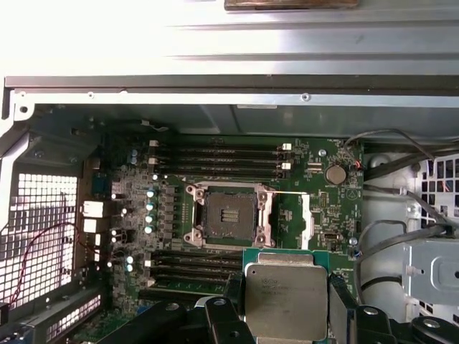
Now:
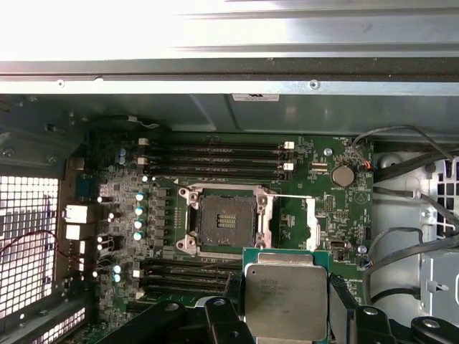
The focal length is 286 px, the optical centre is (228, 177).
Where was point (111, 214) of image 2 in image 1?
[124, 210]
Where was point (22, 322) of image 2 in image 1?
[48, 305]
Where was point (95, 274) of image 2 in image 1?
[109, 264]
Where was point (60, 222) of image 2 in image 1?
[79, 216]
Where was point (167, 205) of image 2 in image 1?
[175, 201]
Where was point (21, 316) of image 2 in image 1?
[47, 299]
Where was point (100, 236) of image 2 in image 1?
[114, 229]
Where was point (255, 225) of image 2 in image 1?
[256, 219]
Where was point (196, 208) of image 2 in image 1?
[202, 204]
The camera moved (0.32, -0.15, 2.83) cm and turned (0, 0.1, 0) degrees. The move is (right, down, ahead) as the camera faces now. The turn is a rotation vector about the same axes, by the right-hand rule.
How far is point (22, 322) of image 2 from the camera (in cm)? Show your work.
Match in image 1: (48, 305)
Lens distortion: small
Corrected for the turn = (48, 305) rotated by (0, -0.1, 0) degrees = (47, 305)
Parallax in x = 47 - 22 = 25 px
Pixels from centre = 47 - 228 = -181 px
Depth = (focal length * move right - pixels from centre * move ahead) / parallax = (286 * 0.32 - (-181) * 2.83) / 25 = (91.52 - (-512.23)) / 25 = 603.75 / 25 = 24.1 cm
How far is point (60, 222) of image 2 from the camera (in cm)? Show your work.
Match in image 1: (79, 216)
Lens distortion: small
Corrected for the turn = (79, 216) rotated by (0, -0.1, 0) degrees = (78, 216)
Parallax in x = 78 - 60 = 18 px
Pixels from centre = 78 - 228 = -150 px
Depth = (focal length * move right - pixels from centre * move ahead) / parallax = (286 * 0.32 - (-150) * 2.83) / 18 = (91.52 - (-424.5)) / 18 = 516.02 / 18 = 28.7 cm
